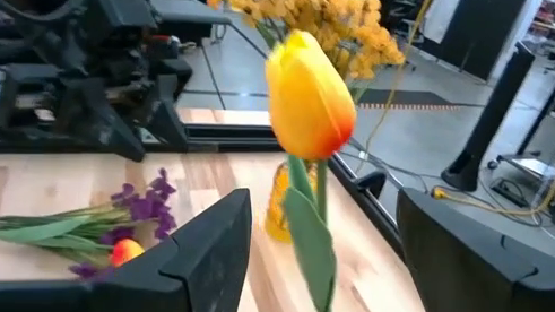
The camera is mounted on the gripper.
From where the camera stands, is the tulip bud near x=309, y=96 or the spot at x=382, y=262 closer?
The tulip bud near x=309, y=96
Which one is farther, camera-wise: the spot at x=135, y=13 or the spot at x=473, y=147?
The spot at x=473, y=147
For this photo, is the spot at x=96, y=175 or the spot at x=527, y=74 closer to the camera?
The spot at x=96, y=175
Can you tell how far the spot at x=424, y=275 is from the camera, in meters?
0.088 meters
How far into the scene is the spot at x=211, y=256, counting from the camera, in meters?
0.071 meters
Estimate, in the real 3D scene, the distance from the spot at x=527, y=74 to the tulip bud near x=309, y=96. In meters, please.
2.810 meters
